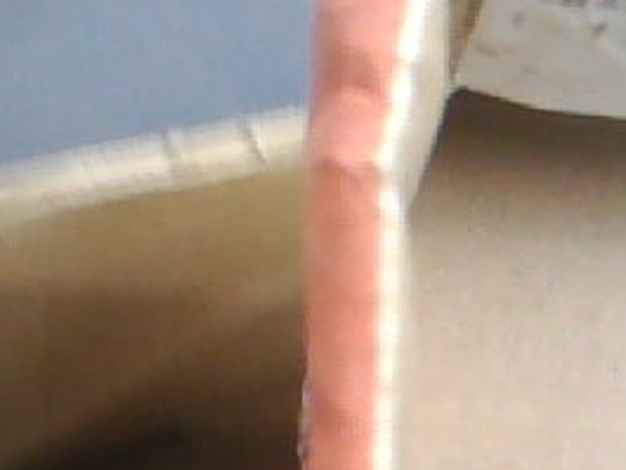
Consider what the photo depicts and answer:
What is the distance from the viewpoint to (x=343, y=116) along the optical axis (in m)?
0.10

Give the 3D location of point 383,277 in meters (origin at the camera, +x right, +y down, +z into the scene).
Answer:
(0.006, 0.004, 0.096)

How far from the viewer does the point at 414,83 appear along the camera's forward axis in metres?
0.10

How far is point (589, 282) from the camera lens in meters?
0.22

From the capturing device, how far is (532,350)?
219 mm

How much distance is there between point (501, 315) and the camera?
0.711 ft

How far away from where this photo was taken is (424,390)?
0.705 feet

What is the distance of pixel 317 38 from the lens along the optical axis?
0.352 ft

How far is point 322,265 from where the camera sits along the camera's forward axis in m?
0.10

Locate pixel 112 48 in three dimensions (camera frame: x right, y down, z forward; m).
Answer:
(-0.107, -0.099, 0.620)

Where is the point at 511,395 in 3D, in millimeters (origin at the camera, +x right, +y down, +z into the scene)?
(37, 30, 218)

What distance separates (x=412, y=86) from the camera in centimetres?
9.8
